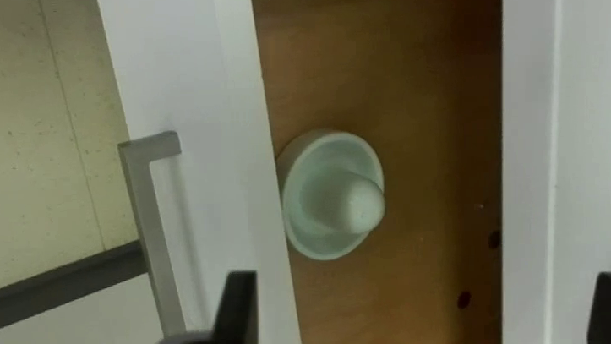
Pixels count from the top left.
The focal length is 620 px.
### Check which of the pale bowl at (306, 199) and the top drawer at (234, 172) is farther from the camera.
The pale bowl.

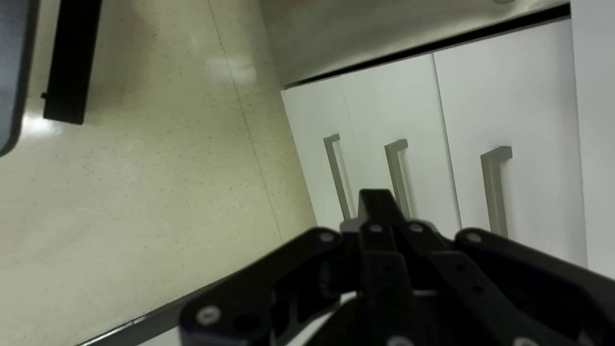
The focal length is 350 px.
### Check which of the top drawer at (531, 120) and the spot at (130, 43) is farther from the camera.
The spot at (130, 43).

